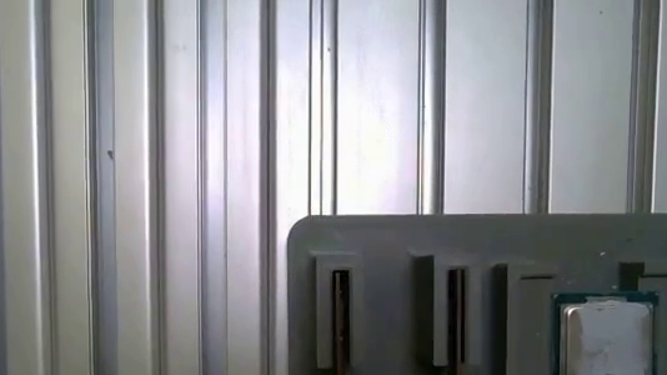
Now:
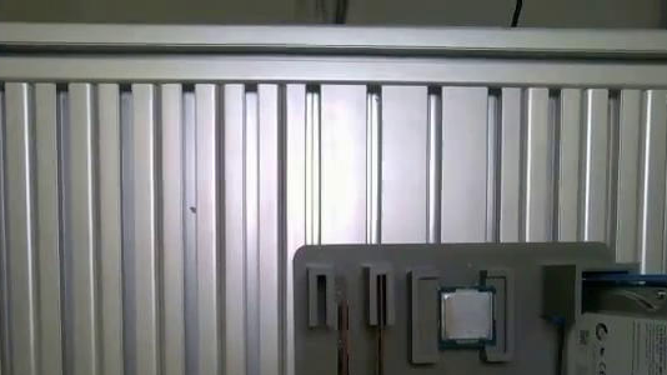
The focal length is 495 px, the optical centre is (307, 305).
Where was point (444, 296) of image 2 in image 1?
[565, 311]
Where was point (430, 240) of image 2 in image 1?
[528, 209]
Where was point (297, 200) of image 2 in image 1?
[296, 137]
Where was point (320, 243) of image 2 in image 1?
[335, 212]
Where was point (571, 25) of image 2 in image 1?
out of view
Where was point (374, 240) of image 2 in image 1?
[429, 208]
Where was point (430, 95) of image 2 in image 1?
out of view
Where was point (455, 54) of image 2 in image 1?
out of view
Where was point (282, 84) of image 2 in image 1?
out of view
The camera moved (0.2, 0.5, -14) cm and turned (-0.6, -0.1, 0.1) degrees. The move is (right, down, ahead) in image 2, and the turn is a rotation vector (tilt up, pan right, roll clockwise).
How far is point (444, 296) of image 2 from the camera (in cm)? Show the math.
Match in image 1: (565, 311)
Lens distortion: small
Without the rotation = (565, 311) rotated by (0.6, 0.1, -0.1) degrees = (566, 305)
Disparity in x = 566 − 444 = 122 px
Pixels from centre = 566 − 307 = 259 px
Depth = (focal length × move right − pixels from centre × move ahead) / disparity = (495 × 0.2 − 259 × (-14)) / 122 = (99 − (-3626)) / 122 = 3725 / 122 = 30.5 cm
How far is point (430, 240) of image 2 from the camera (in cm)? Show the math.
Match in image 1: (528, 209)
Lens distortion: small
Without the rotation = (528, 209) rotated by (0.6, 0.1, -0.1) degrees = (529, 203)
Disparity in x = 529 − 430 = 99 px
Pixels from centre = 529 − 307 = 222 px
Depth = (focal length × move right − pixels from centre × move ahead) / disparity = (495 × 0.2 − 222 × (-14)) / 99 = (99 − (-3108)) / 99 = 3207 / 99 = 32.4 cm
